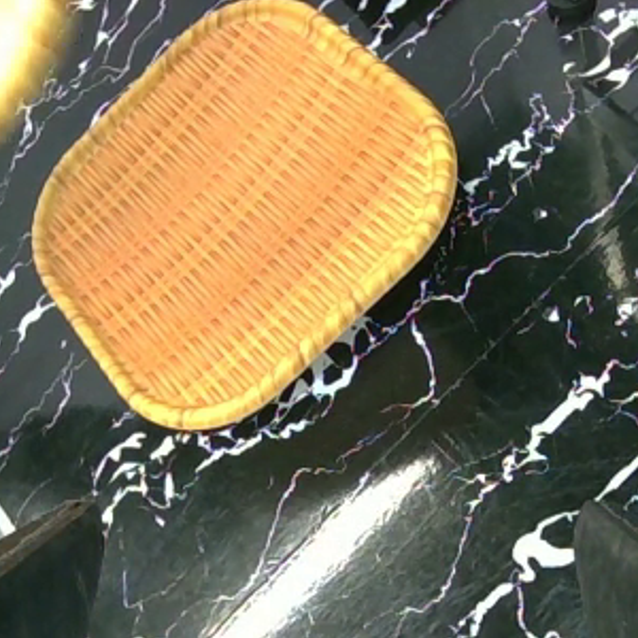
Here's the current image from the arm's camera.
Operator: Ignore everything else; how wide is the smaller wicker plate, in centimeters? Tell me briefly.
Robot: About 19.9 centimetres across.
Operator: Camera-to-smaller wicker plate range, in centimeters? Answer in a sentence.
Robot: The smaller wicker plate sits about 41.9 centimetres away.
